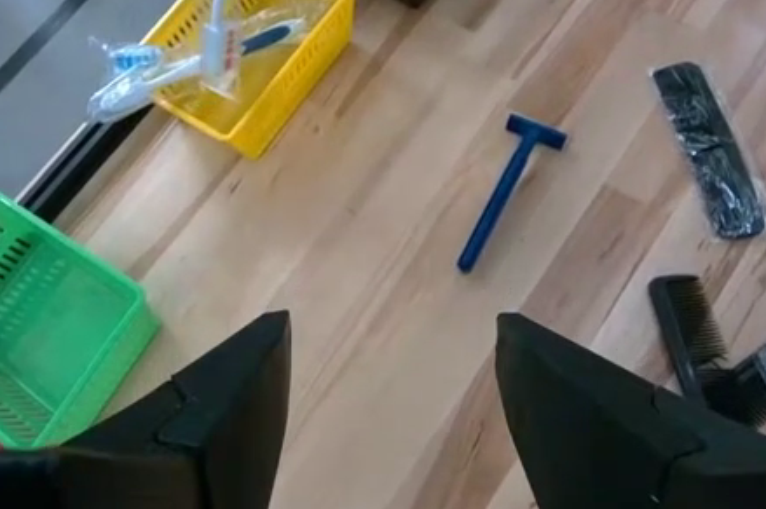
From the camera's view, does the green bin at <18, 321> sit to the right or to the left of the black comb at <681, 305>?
left
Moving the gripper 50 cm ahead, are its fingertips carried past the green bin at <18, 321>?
yes
